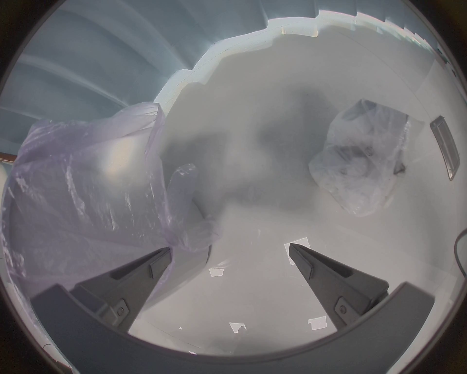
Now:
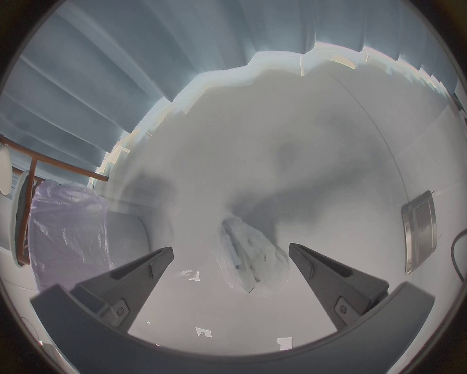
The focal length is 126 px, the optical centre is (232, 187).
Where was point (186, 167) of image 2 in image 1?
[238, 114]
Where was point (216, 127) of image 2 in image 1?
[259, 75]
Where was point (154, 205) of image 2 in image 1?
[202, 166]
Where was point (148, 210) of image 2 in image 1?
[193, 176]
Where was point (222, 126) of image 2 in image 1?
[266, 73]
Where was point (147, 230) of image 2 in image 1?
[198, 200]
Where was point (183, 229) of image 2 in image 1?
[257, 176]
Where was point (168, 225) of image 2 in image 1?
[233, 180]
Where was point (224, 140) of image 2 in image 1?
[275, 82]
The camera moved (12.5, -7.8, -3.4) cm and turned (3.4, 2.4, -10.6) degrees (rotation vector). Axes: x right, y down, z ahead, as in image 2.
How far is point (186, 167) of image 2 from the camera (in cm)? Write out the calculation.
In image 1: (238, 114)
Lens distortion: too large to triangulate
Depth ≈ 25.8 cm
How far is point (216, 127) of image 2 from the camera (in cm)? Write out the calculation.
In image 1: (259, 75)
Lens distortion: too large to triangulate
Depth ≈ 25.7 cm
